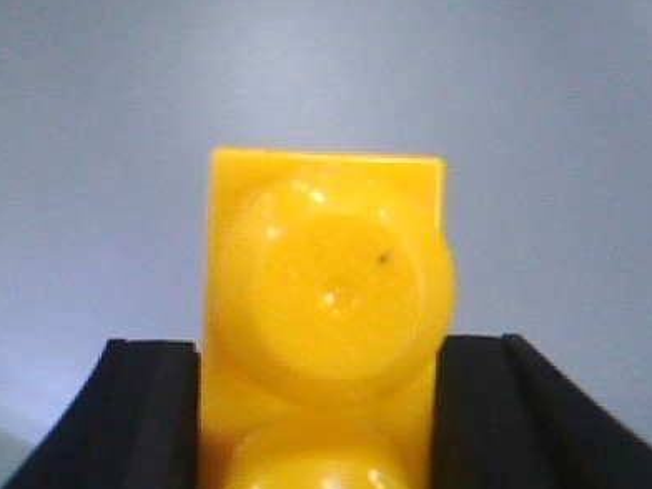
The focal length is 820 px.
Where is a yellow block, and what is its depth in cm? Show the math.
Location: (331, 280)
Edge pixels: (201, 376), (430, 386)
Size in the image = √((430 - 201)² + (386 - 376)²) = 229 px
Real size ≈ 3.0 cm
Depth = focal length · real size / size in the image = 820 · 3.0 / 229 = 10.7 cm
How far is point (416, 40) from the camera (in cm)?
123.9
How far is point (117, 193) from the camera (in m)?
1.098
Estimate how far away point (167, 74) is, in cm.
116.2
